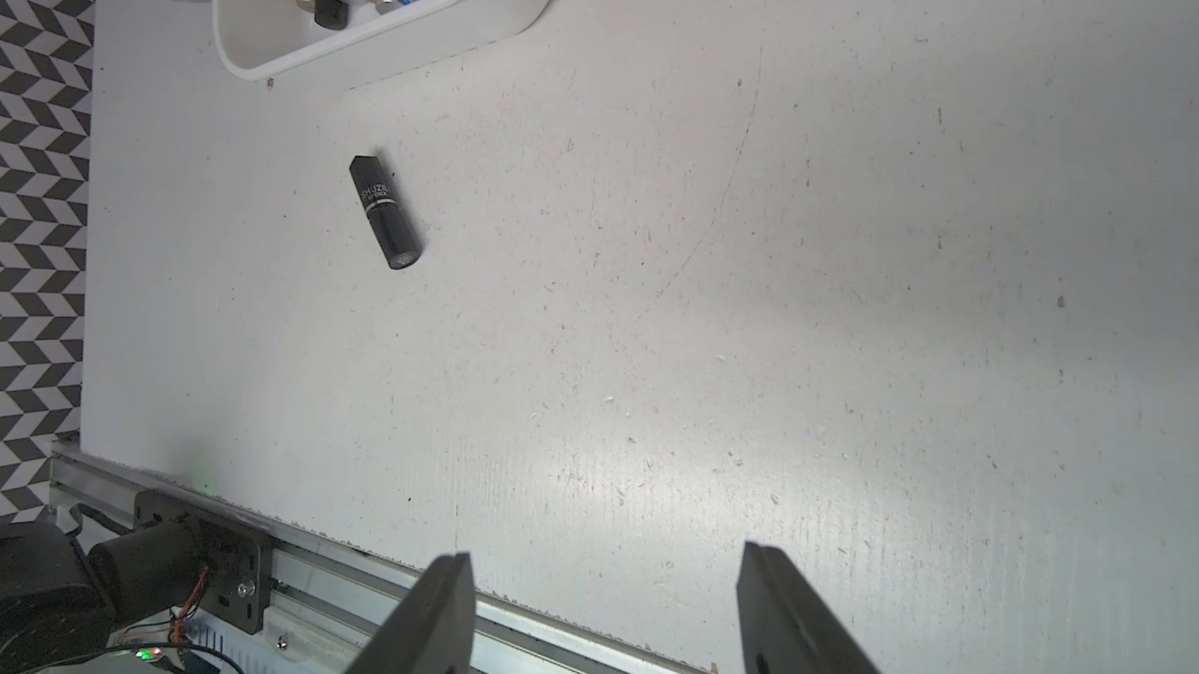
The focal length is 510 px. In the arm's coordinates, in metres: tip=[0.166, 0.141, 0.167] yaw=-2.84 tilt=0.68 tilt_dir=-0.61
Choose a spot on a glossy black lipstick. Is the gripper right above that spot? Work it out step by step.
Glossy black lipstick: pixel (384, 213)
Where the gripper would land: (733, 414)
Gap right in the image ~ -0.204 m
Gap up in the image ~ 0.099 m
Image right, in the arm's axes = (cos(yaw), sin(yaw)) = (cos(-2.84), sin(-2.84)) = (-0.955, -0.297)
Image up, in the arm's axes = (-sin(yaw), cos(yaw)) = (0.297, -0.955)
Move = gap right * image right + gap up * image up = -0.204 * (-0.955, -0.297) + 0.099 * (0.297, -0.955) = (0.224, -0.034) m
Goal = tip + move = (0.166, 0.141) + (0.224, -0.034) = (0.390, 0.107) m
Distance to move = sqrt(0.224**2 + (-0.034)**2) = 0.227 m
Lined up (within 0.02 m)? 0.227 >= 0.02, so no
